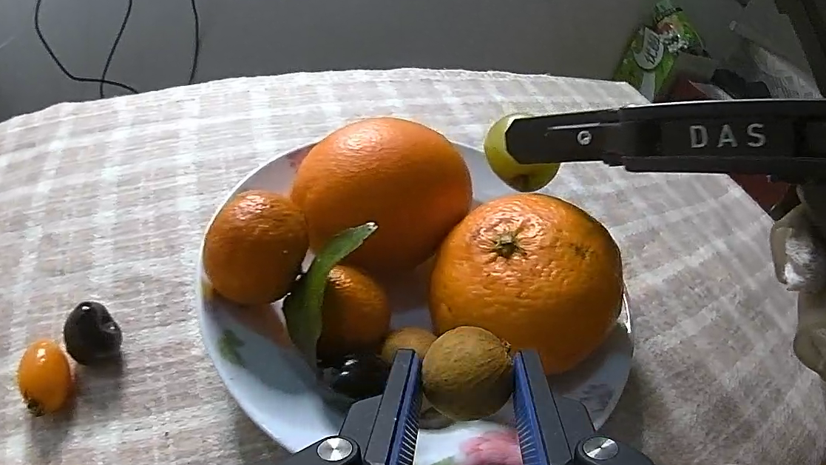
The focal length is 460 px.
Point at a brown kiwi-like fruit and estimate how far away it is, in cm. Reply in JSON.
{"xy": [467, 372], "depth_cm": 11.2}
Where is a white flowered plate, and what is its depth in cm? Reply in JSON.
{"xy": [481, 460], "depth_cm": 13.1}
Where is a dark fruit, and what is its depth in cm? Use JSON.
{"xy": [94, 333], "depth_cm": 12.7}
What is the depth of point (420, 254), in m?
0.18
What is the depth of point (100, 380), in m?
0.13
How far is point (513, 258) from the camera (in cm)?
14.8
